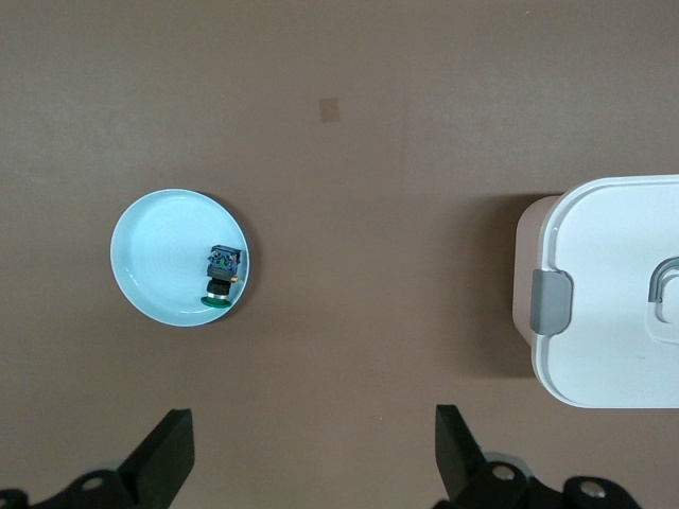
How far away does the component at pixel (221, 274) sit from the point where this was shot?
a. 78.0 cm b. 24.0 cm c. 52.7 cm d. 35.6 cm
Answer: c. 52.7 cm
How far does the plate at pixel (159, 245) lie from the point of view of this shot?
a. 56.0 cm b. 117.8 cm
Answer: a. 56.0 cm
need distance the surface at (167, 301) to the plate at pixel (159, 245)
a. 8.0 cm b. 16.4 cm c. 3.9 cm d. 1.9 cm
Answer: a. 8.0 cm
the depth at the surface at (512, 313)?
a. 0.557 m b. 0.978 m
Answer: a. 0.557 m
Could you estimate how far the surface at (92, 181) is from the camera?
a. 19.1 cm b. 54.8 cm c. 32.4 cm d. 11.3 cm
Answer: b. 54.8 cm
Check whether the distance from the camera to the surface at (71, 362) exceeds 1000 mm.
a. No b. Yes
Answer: a. No
